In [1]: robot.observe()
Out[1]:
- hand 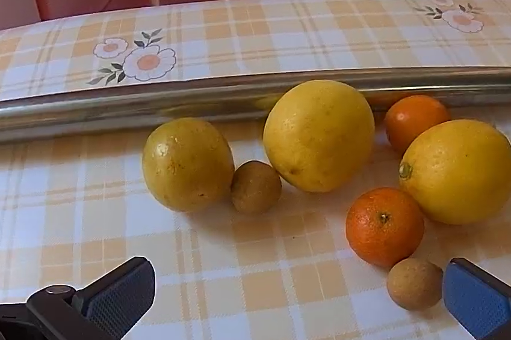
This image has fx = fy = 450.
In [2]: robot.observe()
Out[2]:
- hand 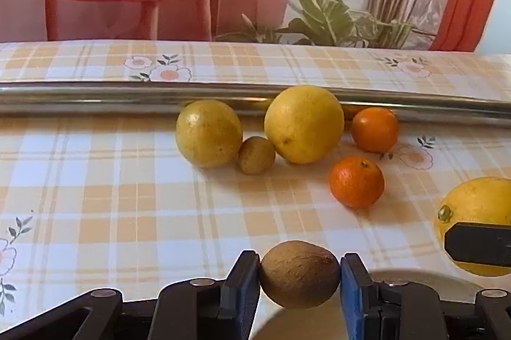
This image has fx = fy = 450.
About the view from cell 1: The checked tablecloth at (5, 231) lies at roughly 8.3 in from the camera.
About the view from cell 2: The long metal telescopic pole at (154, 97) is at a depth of 13.0 in.
